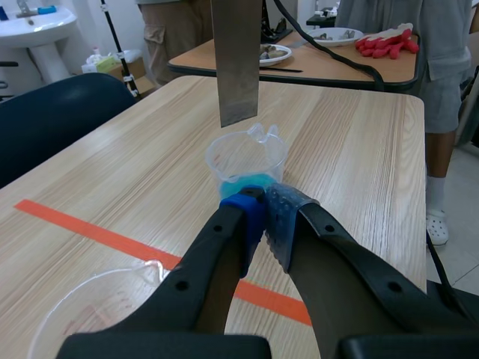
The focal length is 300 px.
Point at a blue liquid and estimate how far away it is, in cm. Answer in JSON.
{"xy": [228, 188], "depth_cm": 32.6}
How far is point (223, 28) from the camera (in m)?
0.245
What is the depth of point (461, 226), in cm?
128.2
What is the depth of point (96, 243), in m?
0.365
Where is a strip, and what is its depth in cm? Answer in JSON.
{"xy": [288, 307], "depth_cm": 28.0}
